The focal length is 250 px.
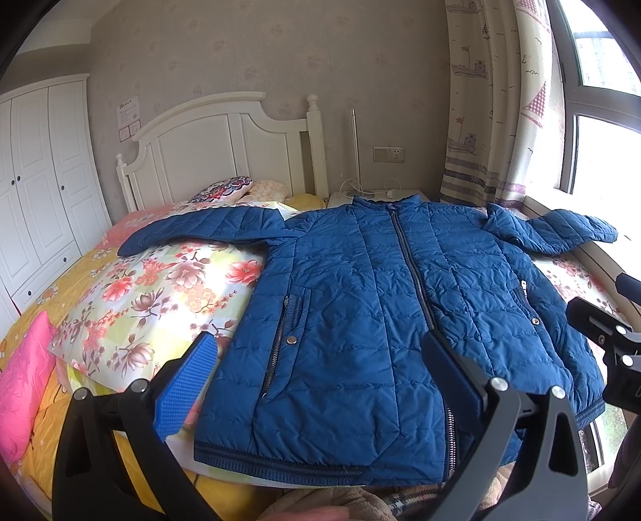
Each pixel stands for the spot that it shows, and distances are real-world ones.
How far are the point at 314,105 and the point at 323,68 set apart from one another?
0.23 m

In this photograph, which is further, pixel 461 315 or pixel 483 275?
pixel 483 275

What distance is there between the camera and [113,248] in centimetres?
104.2

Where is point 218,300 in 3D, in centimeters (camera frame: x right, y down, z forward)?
(-16.7, 6.1, 38.6)

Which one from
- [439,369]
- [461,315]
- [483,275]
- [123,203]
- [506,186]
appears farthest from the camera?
[123,203]

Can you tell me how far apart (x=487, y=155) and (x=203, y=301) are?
106.7cm

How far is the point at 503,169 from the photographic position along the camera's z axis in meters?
0.56

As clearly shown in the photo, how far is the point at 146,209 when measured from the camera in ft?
4.79

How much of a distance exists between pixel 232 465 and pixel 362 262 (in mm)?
347

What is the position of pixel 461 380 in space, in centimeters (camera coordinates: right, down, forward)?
(5.0, 4.1, 7.0)

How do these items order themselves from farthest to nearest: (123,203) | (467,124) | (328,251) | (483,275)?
(123,203) > (467,124) > (328,251) > (483,275)

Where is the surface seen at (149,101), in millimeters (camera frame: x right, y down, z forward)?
(-1126, -1074, 1075)

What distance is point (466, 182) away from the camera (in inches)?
35.66

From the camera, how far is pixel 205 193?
109.3 cm

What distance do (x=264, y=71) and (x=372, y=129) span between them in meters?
0.67

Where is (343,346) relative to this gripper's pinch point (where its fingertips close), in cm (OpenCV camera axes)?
(2.8, 5.6, 13.3)

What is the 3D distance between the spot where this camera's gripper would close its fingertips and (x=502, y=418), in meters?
0.10

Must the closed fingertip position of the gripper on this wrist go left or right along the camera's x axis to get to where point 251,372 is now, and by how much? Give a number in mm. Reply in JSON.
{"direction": "left", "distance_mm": 75}

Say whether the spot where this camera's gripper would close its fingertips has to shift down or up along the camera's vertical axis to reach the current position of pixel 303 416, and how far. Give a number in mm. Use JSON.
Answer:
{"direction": "down", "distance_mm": 105}

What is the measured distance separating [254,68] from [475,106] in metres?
1.11

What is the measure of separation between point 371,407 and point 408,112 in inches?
52.31

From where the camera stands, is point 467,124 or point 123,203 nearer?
point 467,124

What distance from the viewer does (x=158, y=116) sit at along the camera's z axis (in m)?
1.09

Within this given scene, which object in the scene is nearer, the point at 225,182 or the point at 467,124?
the point at 467,124

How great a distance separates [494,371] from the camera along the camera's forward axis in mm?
188

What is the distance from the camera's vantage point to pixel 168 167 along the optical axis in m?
1.29

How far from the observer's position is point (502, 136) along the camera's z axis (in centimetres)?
59.6
